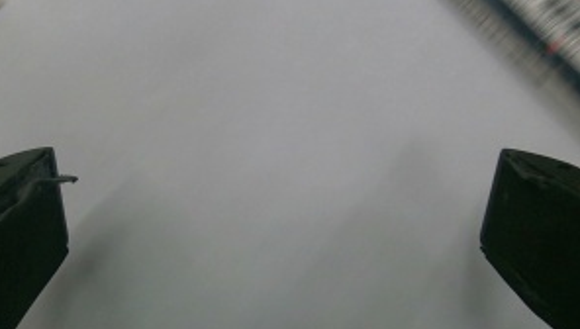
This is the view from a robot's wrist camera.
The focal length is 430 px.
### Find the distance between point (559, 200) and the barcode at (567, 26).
92 mm

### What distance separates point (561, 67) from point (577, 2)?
25 mm

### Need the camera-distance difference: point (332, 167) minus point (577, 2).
-27 mm

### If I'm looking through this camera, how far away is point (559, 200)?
73 mm

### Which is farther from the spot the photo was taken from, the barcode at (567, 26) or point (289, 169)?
the barcode at (567, 26)

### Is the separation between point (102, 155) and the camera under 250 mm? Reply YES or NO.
YES

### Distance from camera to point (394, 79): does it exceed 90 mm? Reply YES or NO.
YES

